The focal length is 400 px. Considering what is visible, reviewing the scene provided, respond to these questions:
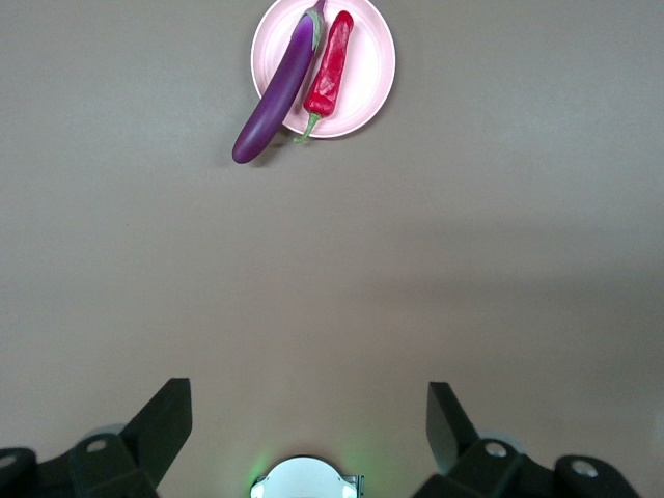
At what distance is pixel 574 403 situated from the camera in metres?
0.694

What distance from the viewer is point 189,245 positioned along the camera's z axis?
2.059 ft

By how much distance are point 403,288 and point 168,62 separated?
1.590ft

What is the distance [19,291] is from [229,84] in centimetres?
47.2

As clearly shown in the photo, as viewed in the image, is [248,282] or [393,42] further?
[248,282]

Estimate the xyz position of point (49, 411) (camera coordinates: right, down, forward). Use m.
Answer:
(-0.493, 0.272, 0.687)

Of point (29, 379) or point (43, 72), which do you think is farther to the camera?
point (29, 379)

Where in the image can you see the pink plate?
(369, 94)

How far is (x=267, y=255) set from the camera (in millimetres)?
632

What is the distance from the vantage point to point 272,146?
0.597 metres

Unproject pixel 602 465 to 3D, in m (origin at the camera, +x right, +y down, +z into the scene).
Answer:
(0.064, 0.051, 0.096)

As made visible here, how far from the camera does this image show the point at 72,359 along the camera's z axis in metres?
0.667

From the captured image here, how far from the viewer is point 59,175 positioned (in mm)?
602

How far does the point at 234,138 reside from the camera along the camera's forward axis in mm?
594

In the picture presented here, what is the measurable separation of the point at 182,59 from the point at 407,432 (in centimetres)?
69.7

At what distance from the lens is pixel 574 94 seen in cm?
58.5

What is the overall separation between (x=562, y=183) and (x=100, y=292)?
74.7cm

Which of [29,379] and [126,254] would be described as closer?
[126,254]
